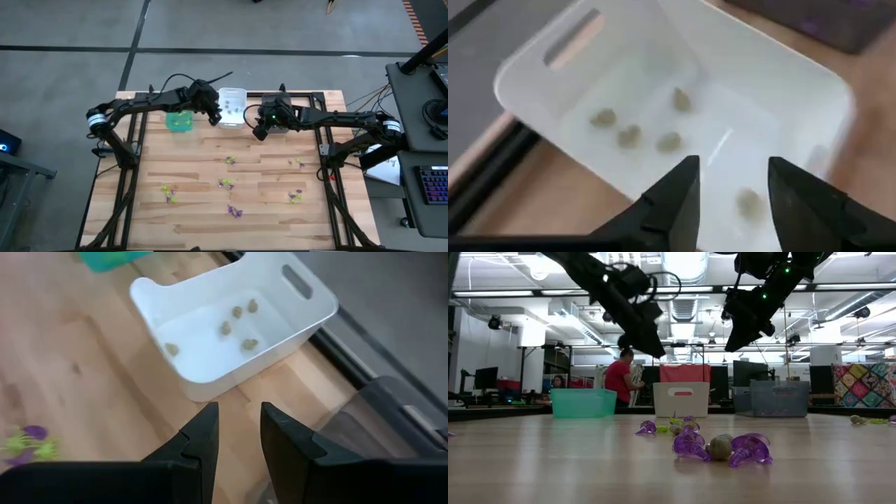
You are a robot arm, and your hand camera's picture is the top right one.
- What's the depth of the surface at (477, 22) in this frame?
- 140.6 cm
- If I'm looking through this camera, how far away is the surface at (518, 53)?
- 20.7 cm
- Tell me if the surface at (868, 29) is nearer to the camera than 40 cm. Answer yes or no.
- yes
